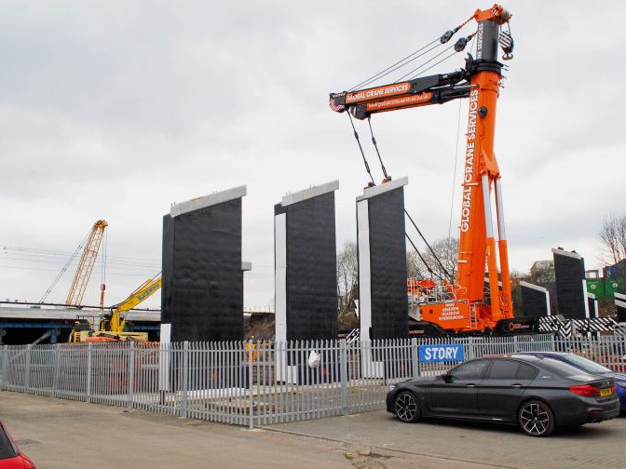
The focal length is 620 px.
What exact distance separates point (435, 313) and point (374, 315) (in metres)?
4.19

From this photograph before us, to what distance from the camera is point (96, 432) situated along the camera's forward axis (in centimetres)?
1154

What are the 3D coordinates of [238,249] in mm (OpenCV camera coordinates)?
(-2425, 498, 20003)

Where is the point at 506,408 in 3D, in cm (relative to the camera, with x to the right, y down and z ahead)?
(344, 311, 1097)

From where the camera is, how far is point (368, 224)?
2339 cm

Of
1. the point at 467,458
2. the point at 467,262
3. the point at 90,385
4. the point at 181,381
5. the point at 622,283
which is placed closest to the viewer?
the point at 467,458

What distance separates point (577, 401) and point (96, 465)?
297 inches

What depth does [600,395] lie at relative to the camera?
1032cm

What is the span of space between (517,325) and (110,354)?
15.6 m

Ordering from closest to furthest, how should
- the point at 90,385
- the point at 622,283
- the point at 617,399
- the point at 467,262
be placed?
the point at 617,399 < the point at 90,385 < the point at 467,262 < the point at 622,283

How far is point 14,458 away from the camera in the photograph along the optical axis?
385 cm

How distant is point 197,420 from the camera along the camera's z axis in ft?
42.9

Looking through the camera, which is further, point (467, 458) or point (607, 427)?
point (607, 427)

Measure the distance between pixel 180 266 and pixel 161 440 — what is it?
27.3 feet

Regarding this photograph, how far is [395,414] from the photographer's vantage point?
12.8m

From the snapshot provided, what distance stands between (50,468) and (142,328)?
56768 mm

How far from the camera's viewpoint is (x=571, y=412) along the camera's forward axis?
33.4 feet

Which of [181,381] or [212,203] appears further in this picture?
[212,203]

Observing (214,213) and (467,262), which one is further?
(467,262)

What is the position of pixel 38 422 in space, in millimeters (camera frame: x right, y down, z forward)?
(-5687, 3892, 12848)

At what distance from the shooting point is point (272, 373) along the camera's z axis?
12194 millimetres

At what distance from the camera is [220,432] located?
1164 cm

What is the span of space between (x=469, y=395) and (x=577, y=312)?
2491 cm
